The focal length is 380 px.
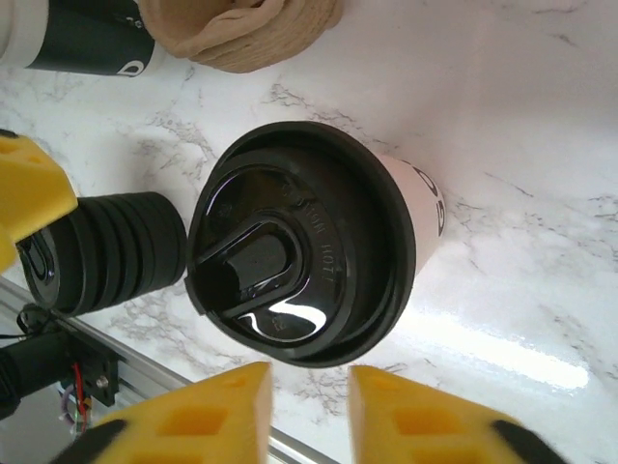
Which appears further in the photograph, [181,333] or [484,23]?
[181,333]

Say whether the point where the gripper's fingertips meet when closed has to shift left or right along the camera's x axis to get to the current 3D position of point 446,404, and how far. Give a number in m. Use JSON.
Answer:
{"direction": "right", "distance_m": 0.025}

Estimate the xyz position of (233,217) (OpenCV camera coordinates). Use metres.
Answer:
(-0.026, -0.006, 0.132)

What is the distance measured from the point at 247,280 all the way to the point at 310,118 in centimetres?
14.9

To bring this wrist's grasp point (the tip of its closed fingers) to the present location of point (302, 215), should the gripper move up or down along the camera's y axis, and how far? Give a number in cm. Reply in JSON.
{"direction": "up", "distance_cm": 4.2}

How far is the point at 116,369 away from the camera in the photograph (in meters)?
0.427

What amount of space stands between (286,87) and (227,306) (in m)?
0.171

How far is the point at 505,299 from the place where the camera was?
203mm

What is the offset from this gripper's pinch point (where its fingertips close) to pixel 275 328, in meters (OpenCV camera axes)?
(-0.012, -0.005, 0.036)

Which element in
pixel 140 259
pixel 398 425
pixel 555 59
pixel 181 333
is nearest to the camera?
pixel 398 425

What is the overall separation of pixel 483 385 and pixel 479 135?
14.0 centimetres

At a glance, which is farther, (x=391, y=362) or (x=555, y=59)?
(x=391, y=362)

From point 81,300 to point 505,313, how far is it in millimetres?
272

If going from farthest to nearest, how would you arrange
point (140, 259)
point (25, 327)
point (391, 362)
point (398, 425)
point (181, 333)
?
point (25, 327), point (181, 333), point (140, 259), point (391, 362), point (398, 425)

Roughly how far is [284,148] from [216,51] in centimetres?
9.8

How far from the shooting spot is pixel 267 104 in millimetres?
262

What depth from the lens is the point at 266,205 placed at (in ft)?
0.403

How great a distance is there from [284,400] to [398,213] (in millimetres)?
238

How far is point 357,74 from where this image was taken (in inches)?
8.86

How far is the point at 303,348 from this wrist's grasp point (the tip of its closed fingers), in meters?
0.032

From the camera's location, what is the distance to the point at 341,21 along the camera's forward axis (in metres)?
0.225

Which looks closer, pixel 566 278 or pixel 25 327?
pixel 566 278

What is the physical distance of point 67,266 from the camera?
252 millimetres

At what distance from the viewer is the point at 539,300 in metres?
0.195

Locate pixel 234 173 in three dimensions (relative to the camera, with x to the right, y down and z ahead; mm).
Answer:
(-25, -21, 128)

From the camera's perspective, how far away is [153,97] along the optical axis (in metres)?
0.321

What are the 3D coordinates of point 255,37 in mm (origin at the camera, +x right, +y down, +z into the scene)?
(-25, -93, 177)
